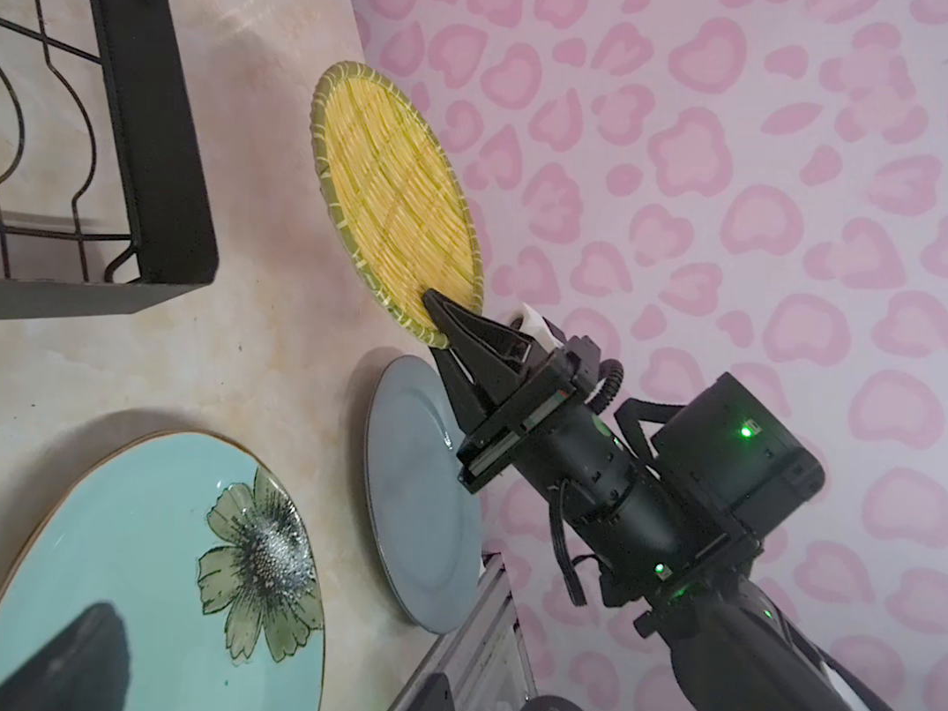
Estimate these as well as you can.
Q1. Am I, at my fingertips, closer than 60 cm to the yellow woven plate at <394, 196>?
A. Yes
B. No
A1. A.

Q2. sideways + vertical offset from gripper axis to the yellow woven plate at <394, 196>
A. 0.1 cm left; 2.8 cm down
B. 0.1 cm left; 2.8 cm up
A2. A.

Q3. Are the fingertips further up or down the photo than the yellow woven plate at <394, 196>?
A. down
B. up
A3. A.

